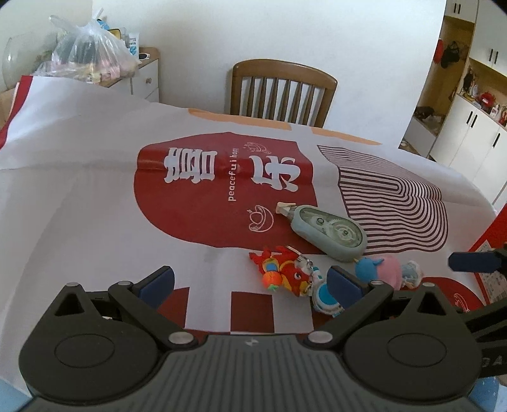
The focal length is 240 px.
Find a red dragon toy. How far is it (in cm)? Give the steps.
Location: (282, 273)
Edges: (262, 281), (294, 265)
Size in pixels = √((294 − 262)² + (281 − 265)²) = 36 px
Actual size ≈ 2.8 cm
Distance from the camera = focal length × actual size / size in pixels = 240 × 2.8 / 36 = 18.7 cm
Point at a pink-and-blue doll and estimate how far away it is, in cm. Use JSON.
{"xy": [385, 269], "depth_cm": 17.7}
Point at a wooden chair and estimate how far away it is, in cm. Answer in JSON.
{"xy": [282, 92], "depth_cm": 93.5}
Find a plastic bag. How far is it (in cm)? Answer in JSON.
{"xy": [92, 54], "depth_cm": 41.0}
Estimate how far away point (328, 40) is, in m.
0.762
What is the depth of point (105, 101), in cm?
37.3
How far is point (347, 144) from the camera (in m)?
0.389
